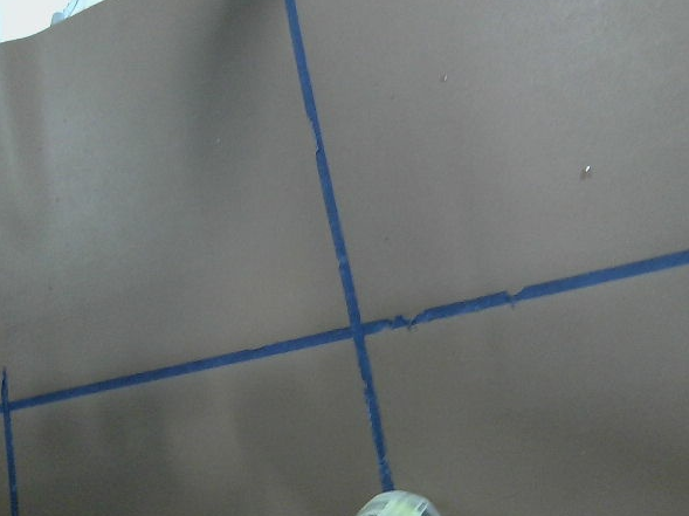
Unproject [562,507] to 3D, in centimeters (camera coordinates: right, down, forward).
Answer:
(15.8, 18.1, 39.0)

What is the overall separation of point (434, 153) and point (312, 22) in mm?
173

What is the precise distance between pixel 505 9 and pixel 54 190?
0.482 meters

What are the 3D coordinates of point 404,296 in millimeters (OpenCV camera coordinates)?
(49, 32, 444)

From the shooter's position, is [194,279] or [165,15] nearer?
[194,279]

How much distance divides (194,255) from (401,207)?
0.204 m

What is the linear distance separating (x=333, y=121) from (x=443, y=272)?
16.7 centimetres

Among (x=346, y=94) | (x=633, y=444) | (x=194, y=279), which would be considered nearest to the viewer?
(x=633, y=444)

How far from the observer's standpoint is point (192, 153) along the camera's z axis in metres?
0.527

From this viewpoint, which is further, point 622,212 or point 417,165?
point 417,165

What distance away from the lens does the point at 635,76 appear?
40.2 cm

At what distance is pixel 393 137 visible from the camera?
1.513 feet

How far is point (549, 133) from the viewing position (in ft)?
1.374

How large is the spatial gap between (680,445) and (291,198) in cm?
35.4

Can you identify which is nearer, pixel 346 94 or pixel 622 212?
pixel 622 212

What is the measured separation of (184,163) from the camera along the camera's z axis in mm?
530

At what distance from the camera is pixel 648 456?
1.228ft

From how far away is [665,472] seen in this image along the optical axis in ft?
1.214

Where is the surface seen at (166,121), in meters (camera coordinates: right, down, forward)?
(-0.177, -0.136, 0.541)

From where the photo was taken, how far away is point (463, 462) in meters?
0.416

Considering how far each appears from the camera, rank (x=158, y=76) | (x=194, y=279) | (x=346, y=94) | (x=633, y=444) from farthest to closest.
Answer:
(x=158, y=76), (x=194, y=279), (x=346, y=94), (x=633, y=444)

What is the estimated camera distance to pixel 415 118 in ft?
1.497

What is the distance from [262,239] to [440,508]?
269 mm
